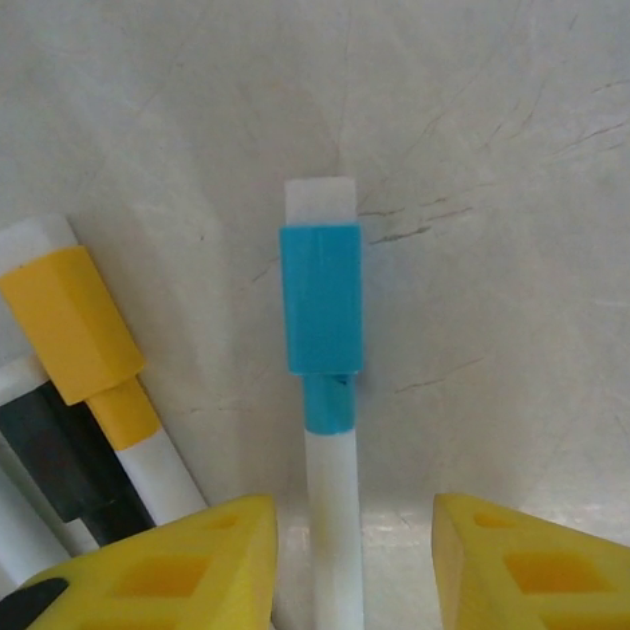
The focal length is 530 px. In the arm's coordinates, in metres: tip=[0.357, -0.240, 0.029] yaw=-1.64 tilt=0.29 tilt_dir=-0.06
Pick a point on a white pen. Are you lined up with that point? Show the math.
White pen: pixel (334, 536)
Where the gripper would land: (354, 522)
Offset right in the picture ≈ -0.004 m
Offset up in the picture ≈ -0.002 m
Picture right, in the arm's axes = (cos(yaw), sin(yaw)) = (cos(-1.64), sin(-1.64)) = (-0.069, -0.998)
Picture up, in the arm's axes = (-sin(yaw), cos(yaw)) = (0.998, -0.069)
Move = offset right * picture right + offset up * picture up = -0.004 * (-0.069, -0.998) + (-0.002) * (0.998, -0.069) = (-0.002, 0.004) m
Goal = tip + move = (0.357, -0.240) + (-0.002, 0.004) = (0.355, -0.236) m
Length of the move = sqrt((-0.002)^2 + 0.004^2) = 0.004 m
Lined up (within 0.02 m)? 0.004 < 0.02, so yes
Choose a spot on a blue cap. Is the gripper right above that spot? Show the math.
Blue cap: pixel (322, 298)
Where the gripper would land: (354, 522)
Offset right in the picture ≈ -0.005 m
Offset up in the picture ≈ 0.041 m
Picture right, in the arm's axes = (cos(yaw), sin(yaw)) = (cos(-1.64), sin(-1.64)) = (-0.069, -0.998)
Picture up, in the arm's axes = (-sin(yaw), cos(yaw)) = (0.998, -0.069)
Move = offset right * picture right + offset up * picture up = -0.005 * (-0.069, -0.998) + 0.041 * (0.998, -0.069) = (0.041, 0.002) m
Goal = tip + move = (0.357, -0.240) + (0.041, 0.002) = (0.398, -0.238) m
Length of the move = sqrt(0.041^2 + 0.002^2) = 0.041 m
Lined up (within 0.02 m)? 0.041 >= 0.02, so no
